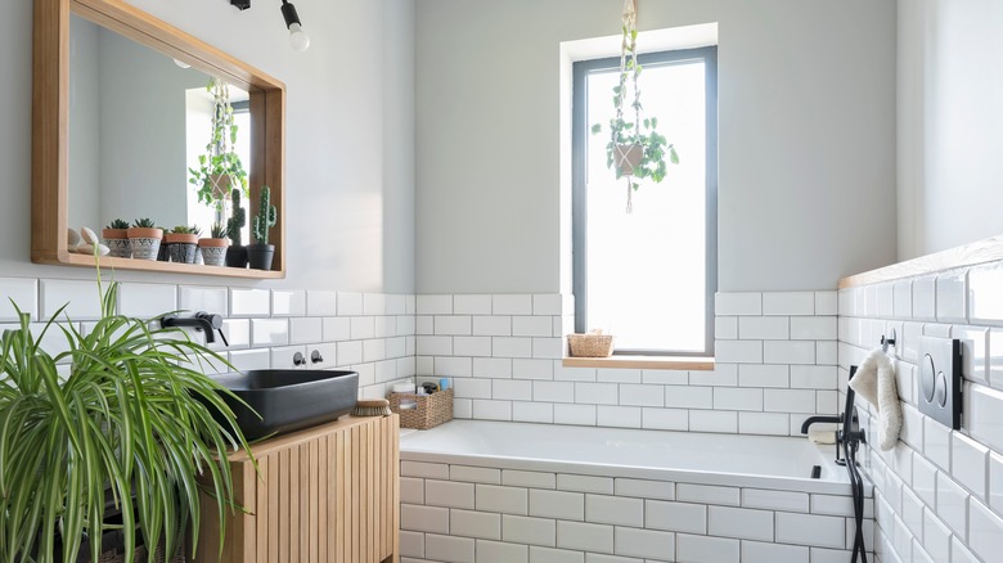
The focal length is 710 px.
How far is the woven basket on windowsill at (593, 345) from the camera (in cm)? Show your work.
Edges: (567, 345), (613, 345)
Real size: about 23.5 cm
Apparent size = 613 - 567 = 46 px
Distance = focal length * real size / apparent size = 710 * 23.5 / 46 = 362.7 cm
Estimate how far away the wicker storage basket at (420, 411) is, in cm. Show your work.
Edges: (390, 408), (453, 403)
Real size: about 30.8 cm
Apparent size = sqrt((453 - 390)^2 + (408 - 403)^2) = 63 px
Distance = focal length * real size / apparent size = 710 * 30.8 / 63 = 347.1 cm
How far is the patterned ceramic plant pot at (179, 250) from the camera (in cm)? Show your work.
Edges: (164, 242), (198, 242)
Real size: about 10.1 cm
Apparent size = 198 - 164 = 34 px
Distance = focal length * real size / apparent size = 710 * 10.1 / 34 = 210.9 cm
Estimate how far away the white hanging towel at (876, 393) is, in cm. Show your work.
Edges: (859, 363), (897, 443)
Real size: about 22.8 cm
Apparent size = sqrt((897 - 859)^2 + (443 - 363)^2) = 89 px
Distance = focal length * real size / apparent size = 710 * 22.8 / 89 = 181.9 cm
